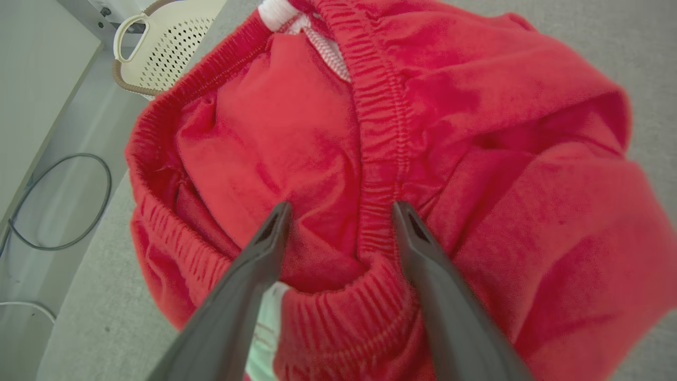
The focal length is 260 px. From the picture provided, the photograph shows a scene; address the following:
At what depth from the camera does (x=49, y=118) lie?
1.930ft

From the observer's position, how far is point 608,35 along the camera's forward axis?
0.335ft

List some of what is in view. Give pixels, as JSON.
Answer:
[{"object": "waistband", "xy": [381, 132]}, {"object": "crumpled red garment", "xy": [476, 159]}]

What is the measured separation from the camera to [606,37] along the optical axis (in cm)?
10.2

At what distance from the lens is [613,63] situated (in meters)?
0.097

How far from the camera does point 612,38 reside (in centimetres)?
10.1

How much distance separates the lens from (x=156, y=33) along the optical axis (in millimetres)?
496
